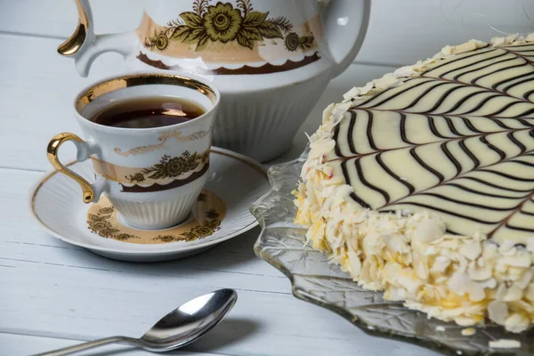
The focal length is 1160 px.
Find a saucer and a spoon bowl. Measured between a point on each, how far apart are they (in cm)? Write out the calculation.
Saucer: at (152, 243), depth: about 60.9 cm
Spoon bowl: at (189, 321), depth: about 55.7 cm
Gap in the image plane: about 4.2 cm
Depth gap = 60.9 - 55.7 = 5.2 cm
Distance = sqrt(gap in the image plane^2 + depth gap^2) = sqrt(4.2^2 + 5.2^2) = 6.7 cm
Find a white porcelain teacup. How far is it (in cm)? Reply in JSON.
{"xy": [143, 153], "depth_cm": 59.6}
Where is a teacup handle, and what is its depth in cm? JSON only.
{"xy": [80, 157], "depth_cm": 60.0}
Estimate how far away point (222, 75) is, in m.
0.66
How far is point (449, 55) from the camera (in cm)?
69.3
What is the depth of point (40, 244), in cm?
63.0
